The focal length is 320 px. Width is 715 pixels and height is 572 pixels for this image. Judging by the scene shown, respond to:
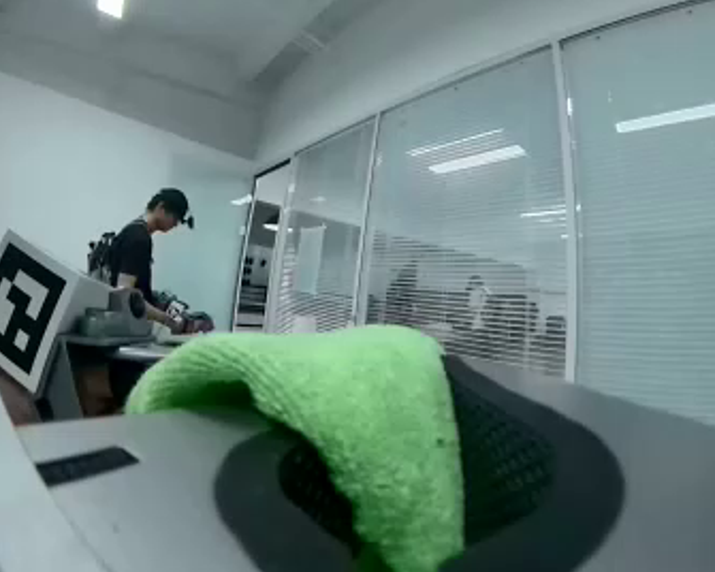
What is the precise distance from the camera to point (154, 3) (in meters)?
1.994

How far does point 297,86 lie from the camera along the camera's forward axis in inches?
106.21

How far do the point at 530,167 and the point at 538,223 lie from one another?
0.218 m

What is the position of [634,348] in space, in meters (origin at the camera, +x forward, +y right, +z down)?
(0.748, 0.785, 0.233)

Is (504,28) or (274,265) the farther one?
(274,265)

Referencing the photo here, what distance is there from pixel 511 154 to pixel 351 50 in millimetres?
1741

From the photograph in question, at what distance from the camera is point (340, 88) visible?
2.075m

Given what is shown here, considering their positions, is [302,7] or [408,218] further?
[302,7]

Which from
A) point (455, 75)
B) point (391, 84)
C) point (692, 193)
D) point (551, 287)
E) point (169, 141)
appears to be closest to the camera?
point (692, 193)

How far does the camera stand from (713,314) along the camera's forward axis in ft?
1.857

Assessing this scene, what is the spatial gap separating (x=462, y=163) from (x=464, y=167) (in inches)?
0.94

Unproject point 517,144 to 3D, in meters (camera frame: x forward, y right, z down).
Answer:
(1.042, 0.607, -0.529)

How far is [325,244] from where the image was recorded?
2.023 meters

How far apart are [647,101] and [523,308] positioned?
2.728ft

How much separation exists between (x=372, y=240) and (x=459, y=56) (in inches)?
41.39

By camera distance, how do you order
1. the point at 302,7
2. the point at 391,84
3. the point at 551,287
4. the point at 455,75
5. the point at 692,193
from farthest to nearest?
the point at 302,7, the point at 391,84, the point at 455,75, the point at 551,287, the point at 692,193

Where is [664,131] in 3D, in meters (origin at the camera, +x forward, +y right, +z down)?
(0.621, 0.927, -0.425)

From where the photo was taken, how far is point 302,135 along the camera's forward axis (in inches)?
96.96

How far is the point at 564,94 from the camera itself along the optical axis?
0.867m

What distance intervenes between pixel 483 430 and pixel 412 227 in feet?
4.665

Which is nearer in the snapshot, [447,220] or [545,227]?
[545,227]

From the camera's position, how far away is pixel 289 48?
2.560 metres

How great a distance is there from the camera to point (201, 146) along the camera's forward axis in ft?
9.720
